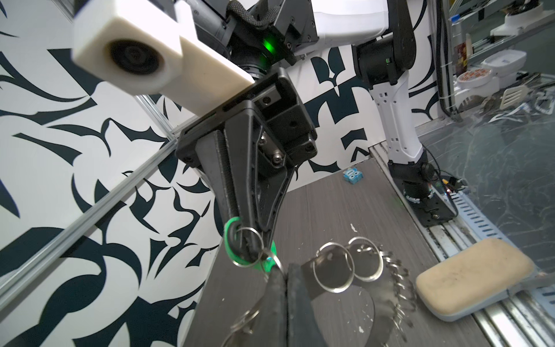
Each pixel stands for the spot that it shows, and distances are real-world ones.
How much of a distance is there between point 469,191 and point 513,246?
0.477ft

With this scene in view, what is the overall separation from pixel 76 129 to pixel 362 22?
75.8 cm

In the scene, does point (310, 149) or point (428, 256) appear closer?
point (310, 149)

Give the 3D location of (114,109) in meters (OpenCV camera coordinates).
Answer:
(-0.583, -0.180, 0.662)

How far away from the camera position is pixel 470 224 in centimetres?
43.4

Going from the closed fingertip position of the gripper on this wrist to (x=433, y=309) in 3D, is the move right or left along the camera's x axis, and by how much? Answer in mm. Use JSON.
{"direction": "right", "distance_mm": 261}

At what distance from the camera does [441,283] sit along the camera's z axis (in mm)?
348

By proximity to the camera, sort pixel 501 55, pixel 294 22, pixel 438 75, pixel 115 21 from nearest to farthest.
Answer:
1. pixel 115 21
2. pixel 294 22
3. pixel 438 75
4. pixel 501 55

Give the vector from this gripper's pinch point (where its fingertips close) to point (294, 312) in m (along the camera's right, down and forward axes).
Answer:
(0.004, -0.005, -0.030)

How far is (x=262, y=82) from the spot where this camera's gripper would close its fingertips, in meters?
0.112

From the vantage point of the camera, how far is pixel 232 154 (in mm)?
119

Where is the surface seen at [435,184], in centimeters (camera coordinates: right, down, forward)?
(43.4, 5.1, 55.8)

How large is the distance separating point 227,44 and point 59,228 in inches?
23.52

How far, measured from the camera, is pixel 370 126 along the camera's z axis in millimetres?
783

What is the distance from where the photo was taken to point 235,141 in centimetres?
12.0

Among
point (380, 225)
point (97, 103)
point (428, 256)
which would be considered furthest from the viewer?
point (97, 103)

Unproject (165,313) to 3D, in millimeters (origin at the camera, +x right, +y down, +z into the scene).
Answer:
(-362, 419, 589)

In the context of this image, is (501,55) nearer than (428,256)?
No

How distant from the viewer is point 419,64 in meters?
0.672

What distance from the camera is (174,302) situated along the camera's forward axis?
622mm

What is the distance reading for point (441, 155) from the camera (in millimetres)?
612

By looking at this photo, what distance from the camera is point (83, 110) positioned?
57.9 centimetres

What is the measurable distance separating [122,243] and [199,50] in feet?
2.208

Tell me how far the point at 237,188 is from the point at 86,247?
0.624 meters

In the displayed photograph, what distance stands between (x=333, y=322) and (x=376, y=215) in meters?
0.288

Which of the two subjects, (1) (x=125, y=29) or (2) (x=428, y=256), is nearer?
(1) (x=125, y=29)

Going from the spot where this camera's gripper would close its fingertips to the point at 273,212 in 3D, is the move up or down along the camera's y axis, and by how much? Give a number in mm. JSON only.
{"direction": "up", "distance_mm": 22}
